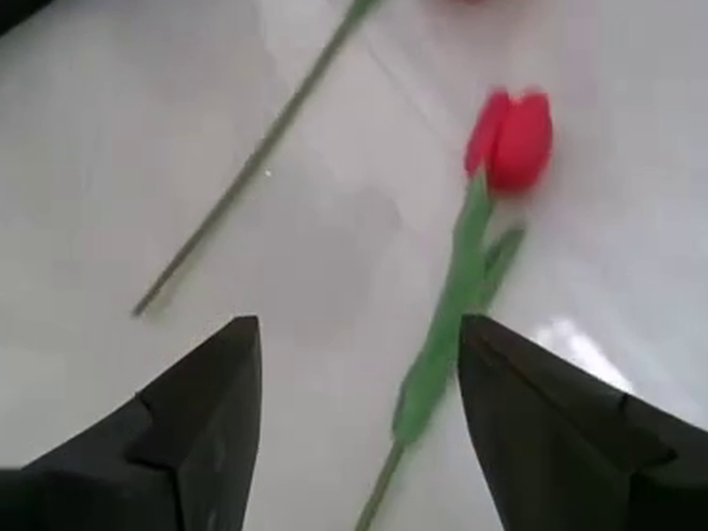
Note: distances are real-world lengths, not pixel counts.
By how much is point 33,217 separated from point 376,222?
201 millimetres

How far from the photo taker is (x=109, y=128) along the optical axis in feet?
1.125

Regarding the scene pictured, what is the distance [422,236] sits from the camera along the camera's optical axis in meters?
0.279

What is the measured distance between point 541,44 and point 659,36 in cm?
5.0

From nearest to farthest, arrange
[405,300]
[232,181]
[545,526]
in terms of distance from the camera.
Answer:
[545,526]
[405,300]
[232,181]

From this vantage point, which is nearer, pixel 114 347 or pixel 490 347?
pixel 490 347

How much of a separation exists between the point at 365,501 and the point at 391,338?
0.067 m

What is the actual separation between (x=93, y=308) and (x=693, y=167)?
0.285 m

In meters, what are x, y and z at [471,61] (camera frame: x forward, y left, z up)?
(0.301, -0.057, 0.100)

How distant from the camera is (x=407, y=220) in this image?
0.283 meters

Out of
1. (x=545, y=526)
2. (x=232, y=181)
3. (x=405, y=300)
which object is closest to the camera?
(x=545, y=526)

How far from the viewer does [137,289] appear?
0.303 metres

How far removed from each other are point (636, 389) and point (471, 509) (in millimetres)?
77

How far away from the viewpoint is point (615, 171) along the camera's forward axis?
0.268 m

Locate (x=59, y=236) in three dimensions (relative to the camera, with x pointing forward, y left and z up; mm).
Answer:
(326, 164, 16)

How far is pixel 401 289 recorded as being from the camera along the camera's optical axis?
273 millimetres

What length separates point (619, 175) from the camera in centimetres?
26.7

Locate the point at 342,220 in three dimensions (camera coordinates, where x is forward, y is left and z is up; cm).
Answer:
(29.0, 0.6, 2.1)

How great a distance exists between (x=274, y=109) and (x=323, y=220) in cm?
7.3

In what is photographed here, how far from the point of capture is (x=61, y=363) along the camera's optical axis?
0.300 m

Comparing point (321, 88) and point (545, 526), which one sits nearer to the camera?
point (545, 526)

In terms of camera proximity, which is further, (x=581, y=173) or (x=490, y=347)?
(x=581, y=173)

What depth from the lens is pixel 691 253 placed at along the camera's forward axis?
25.1 cm
